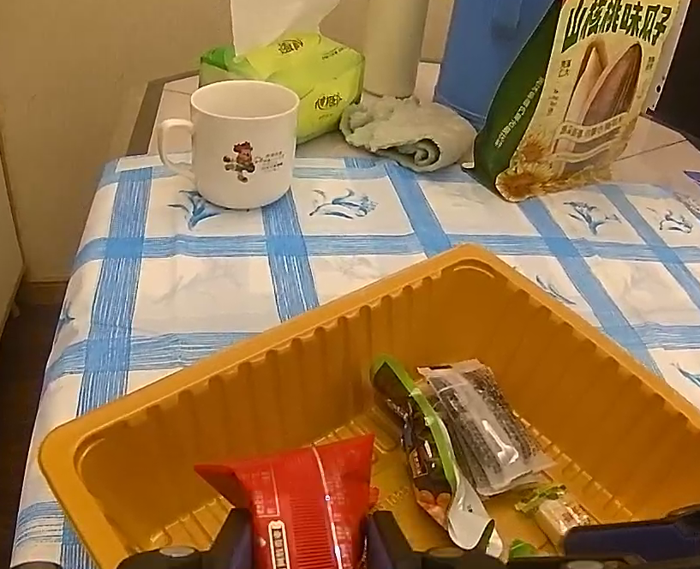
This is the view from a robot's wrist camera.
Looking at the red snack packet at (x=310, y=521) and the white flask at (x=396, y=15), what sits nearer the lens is the red snack packet.
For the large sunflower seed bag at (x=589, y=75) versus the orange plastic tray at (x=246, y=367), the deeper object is the large sunflower seed bag.
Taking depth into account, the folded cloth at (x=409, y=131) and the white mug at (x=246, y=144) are 7.4 inches apart.
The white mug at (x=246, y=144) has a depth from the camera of 17.9 inches.
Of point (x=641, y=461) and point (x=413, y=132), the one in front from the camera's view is point (x=641, y=461).
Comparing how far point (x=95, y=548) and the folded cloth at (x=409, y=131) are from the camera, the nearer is point (x=95, y=548).
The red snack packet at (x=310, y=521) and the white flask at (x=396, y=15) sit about 25.6 inches from each other.
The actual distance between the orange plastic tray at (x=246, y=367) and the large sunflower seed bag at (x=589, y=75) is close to 16.4 inches.
